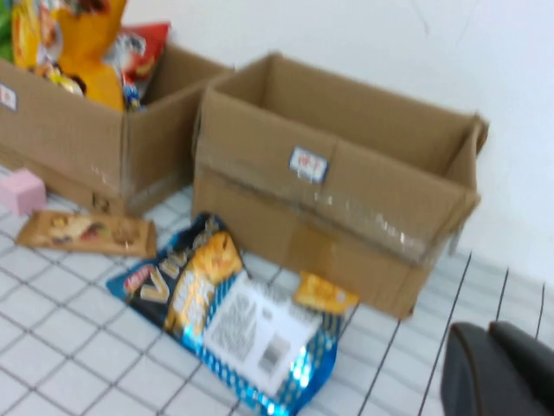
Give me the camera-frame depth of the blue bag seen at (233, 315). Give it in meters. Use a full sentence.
The estimated depth of the blue bag seen at (233, 315) from the camera is 0.478m.
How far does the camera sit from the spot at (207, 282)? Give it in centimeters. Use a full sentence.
The spot at (207, 282) lies at roughly 50.5cm from the camera.
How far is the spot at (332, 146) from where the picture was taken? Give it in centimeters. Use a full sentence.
In camera coordinates, the spot at (332, 146) has a depth of 49.1cm.
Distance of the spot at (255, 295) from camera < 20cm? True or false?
false
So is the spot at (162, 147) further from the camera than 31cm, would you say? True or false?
true
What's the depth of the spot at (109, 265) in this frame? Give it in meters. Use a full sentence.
The z-distance from the camera to the spot at (109, 265) is 0.565m.
